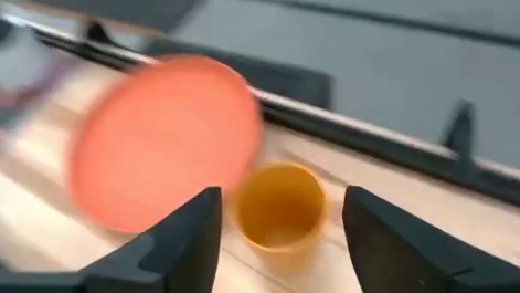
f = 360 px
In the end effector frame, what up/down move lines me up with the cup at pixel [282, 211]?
13.7 cm down

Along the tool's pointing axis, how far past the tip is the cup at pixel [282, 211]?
21.8 cm

